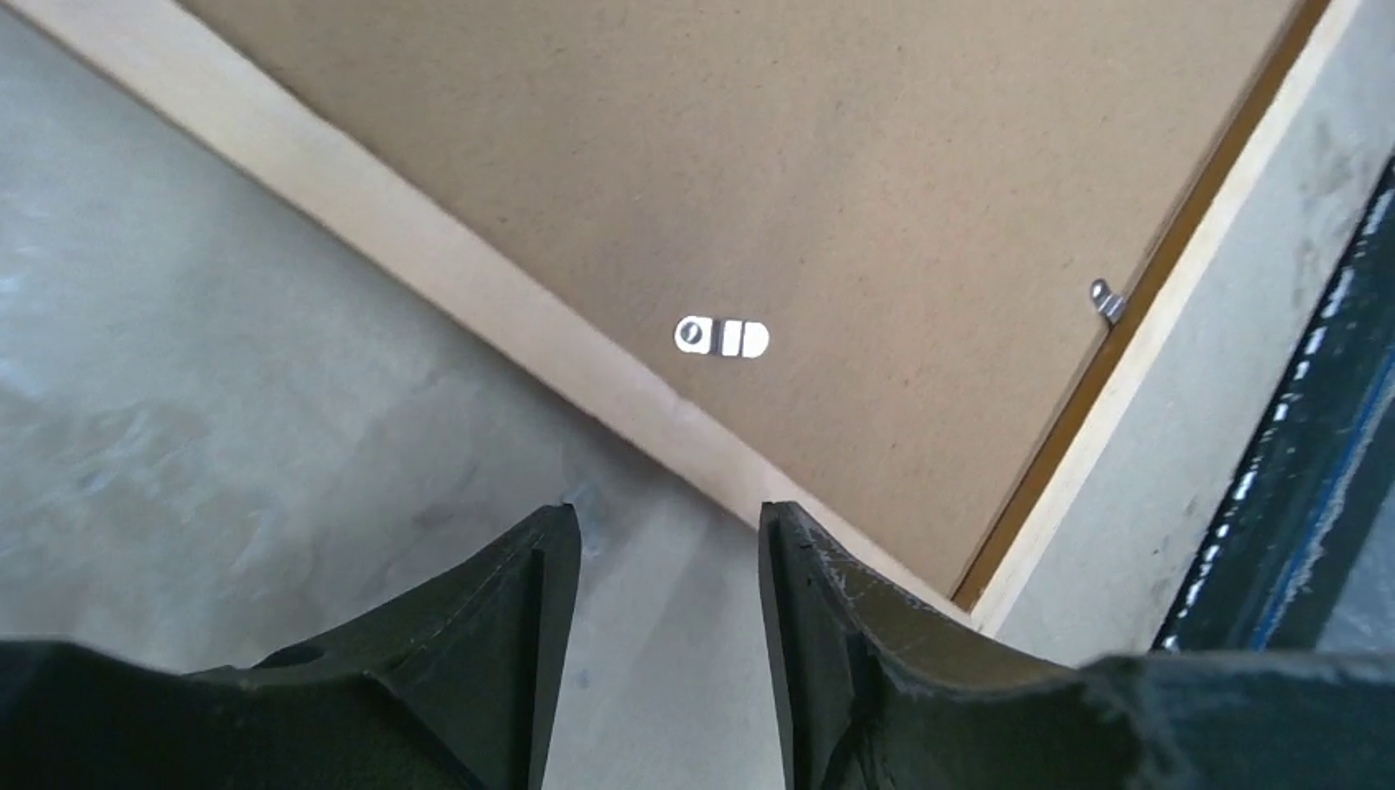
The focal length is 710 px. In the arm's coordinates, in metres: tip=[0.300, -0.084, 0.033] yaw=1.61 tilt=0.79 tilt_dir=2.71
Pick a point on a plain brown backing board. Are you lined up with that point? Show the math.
Plain brown backing board: at (864, 173)
Spot straight below the gripper: (634, 493)
Offset right in the image ≈ 0.058 m
Offset up in the image ≈ 0.077 m
Image right, in the arm's axes = (cos(yaw), sin(yaw)) = (cos(1.61), sin(1.61)) = (-0.039, 0.999)
Image up, in the arm's axes = (-sin(yaw), cos(yaw)) = (-0.999, -0.039)
Move = offset right × image right + offset up × image up = 0.058 × (-0.039, 0.999) + 0.077 × (-0.999, -0.039) = (-0.079, 0.055) m
Goal = tip + move = (0.300, -0.084) + (-0.079, 0.055) = (0.221, -0.029) m
Distance to move = √((-0.079)² + 0.055²) = 0.096 m
Lined up (within 0.02 m)? 0.096 ≥ 0.02, so no
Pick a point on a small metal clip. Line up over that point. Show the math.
Small metal clip: at (1111, 303)
Spot straight below the gripper: (634, 493)
Offset right in the image ≈ 0.157 m
Offset up in the image ≈ 0.045 m
Image right, in the arm's axes = (cos(yaw), sin(yaw)) = (cos(1.61), sin(1.61)) = (-0.039, 0.999)
Image up, in the arm's axes = (-sin(yaw), cos(yaw)) = (-0.999, -0.039)
Move = offset right × image right + offset up × image up = 0.157 × (-0.039, 0.999) + 0.045 × (-0.999, -0.039) = (-0.051, 0.155) m
Goal = tip + move = (0.300, -0.084) + (-0.051, 0.155) = (0.249, 0.071) m
Distance to move = √((-0.051)² + 0.155²) = 0.163 m
Lined up to begin with (within 0.02 m)? 0.163 ≥ 0.02, so no
